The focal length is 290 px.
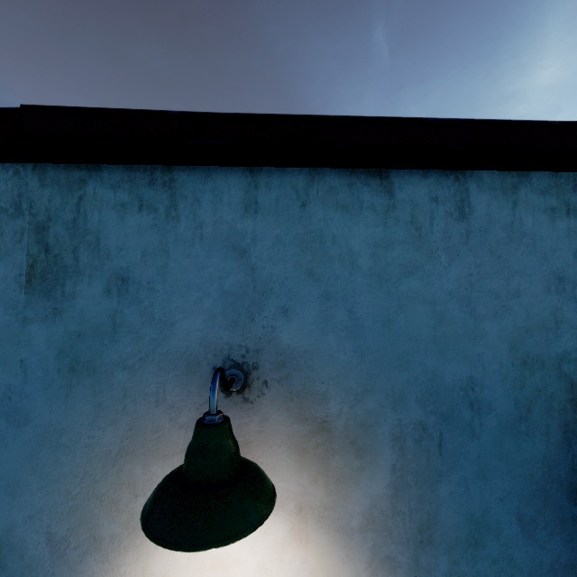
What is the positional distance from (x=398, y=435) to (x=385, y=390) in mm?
254

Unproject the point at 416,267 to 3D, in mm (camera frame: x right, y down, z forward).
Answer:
(735, -122, 1661)

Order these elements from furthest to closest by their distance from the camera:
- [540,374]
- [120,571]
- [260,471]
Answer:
[540,374]
[120,571]
[260,471]

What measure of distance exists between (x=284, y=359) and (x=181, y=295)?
67 centimetres

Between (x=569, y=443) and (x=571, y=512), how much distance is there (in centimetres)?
37

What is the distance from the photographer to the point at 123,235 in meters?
1.60

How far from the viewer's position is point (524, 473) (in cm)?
161

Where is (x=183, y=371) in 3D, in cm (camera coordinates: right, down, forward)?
(-57, 45, 156)

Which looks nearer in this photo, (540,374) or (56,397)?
(56,397)

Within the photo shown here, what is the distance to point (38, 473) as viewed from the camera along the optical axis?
4.91 feet

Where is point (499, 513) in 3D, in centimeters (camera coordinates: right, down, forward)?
(116, 124, 159)

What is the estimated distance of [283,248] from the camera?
64.3 inches

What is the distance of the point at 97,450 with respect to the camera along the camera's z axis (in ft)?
4.97

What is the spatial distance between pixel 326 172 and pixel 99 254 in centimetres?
135

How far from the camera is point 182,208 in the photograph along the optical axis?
63.9 inches

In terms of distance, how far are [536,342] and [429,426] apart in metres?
0.80

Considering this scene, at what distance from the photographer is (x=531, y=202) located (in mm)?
1721

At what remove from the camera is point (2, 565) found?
4.78 ft

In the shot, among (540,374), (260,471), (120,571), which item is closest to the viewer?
(260,471)

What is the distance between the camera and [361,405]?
5.23 ft

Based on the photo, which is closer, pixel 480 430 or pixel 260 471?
pixel 260 471

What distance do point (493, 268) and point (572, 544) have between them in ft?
5.17
